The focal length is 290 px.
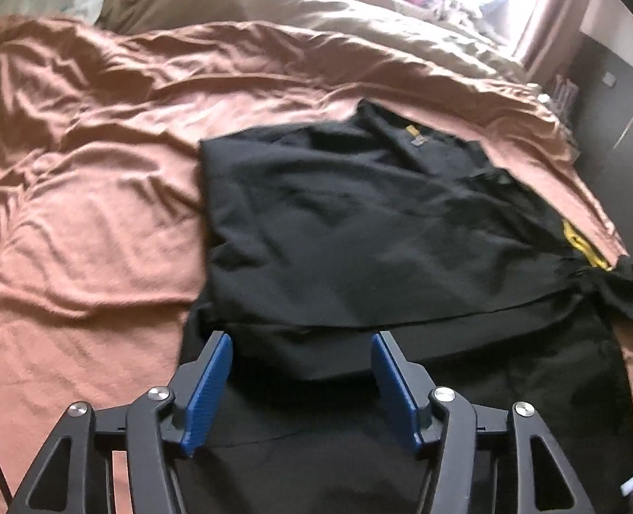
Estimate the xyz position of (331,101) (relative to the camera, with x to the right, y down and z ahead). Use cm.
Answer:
(2.8, -25.6, 43.1)

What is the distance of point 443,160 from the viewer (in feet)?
1.216

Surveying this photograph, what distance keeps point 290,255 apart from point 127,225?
0.154 metres

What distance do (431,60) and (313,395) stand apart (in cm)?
84.6

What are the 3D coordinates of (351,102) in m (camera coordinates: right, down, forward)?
(0.062, -0.262, 0.442)

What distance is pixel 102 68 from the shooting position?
1.012 feet

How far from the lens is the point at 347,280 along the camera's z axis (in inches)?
8.59

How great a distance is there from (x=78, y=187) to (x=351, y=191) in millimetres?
297

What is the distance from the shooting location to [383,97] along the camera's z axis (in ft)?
1.566

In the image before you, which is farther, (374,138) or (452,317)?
(374,138)

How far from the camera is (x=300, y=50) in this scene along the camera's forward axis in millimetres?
455

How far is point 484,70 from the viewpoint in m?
0.655

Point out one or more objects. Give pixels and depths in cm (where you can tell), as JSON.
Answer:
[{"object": "wrinkled rust-coloured sheet", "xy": [59, 216], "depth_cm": 20.8}, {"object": "dark cabinet", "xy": [628, 121]}, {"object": "black garment", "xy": [367, 225], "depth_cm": 25.4}, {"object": "small yellow neck label", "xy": [415, 133], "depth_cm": 40.7}]

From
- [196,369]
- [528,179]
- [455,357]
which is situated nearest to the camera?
[196,369]

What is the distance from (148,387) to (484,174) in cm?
46.1

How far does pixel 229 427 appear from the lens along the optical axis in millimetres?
138

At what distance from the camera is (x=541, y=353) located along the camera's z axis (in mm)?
213

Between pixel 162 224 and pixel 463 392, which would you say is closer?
pixel 463 392
